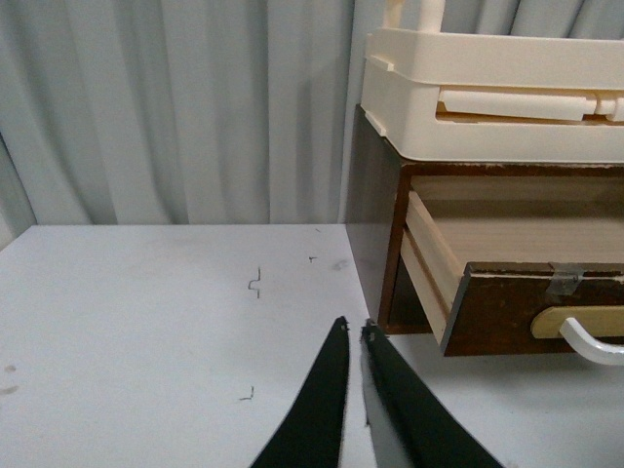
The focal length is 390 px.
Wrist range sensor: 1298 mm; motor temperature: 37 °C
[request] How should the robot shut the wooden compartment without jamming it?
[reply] Push its front gently and straight in
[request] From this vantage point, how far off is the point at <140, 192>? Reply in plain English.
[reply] 64.1 cm.
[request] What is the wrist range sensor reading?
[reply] 1298 mm
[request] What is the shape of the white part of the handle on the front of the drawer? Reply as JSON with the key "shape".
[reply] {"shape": "curved"}
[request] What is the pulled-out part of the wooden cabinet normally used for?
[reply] Storing things
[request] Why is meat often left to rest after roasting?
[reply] To help it keep its juices
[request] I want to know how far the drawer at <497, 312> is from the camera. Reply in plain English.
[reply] About 25.8 cm from the camera.
